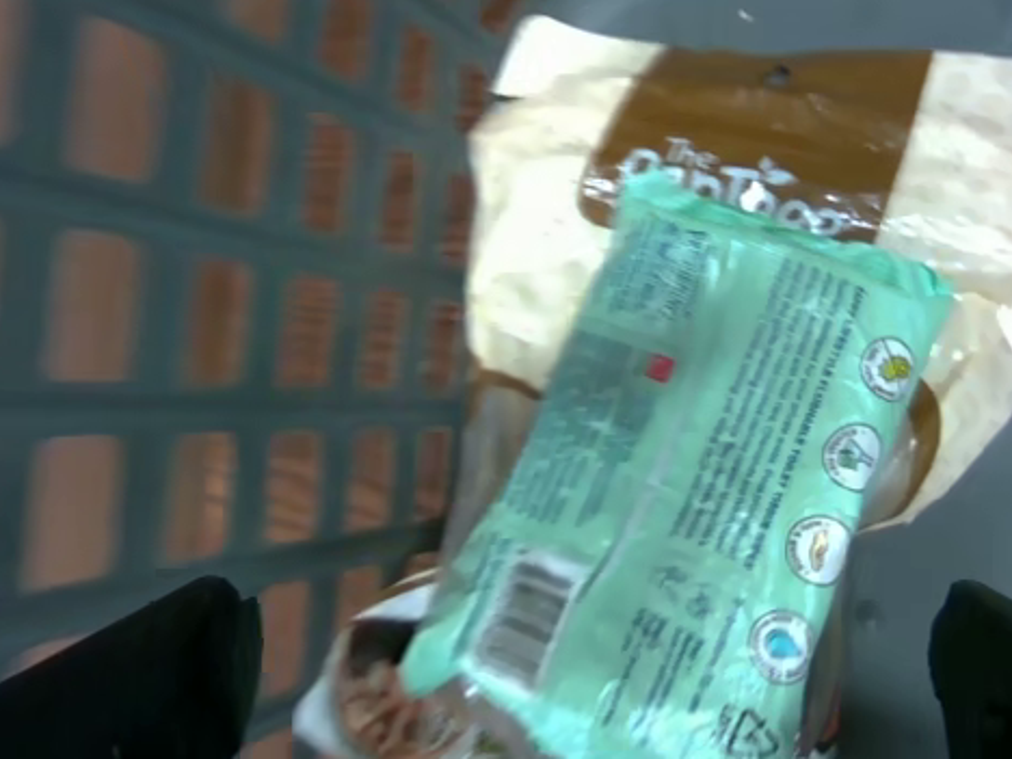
For the barcode near (541, 576), the width is 1.4 centimetres.
In the real world, the longest dimension of the barcode near (541, 576) is about 2.7 centimetres.
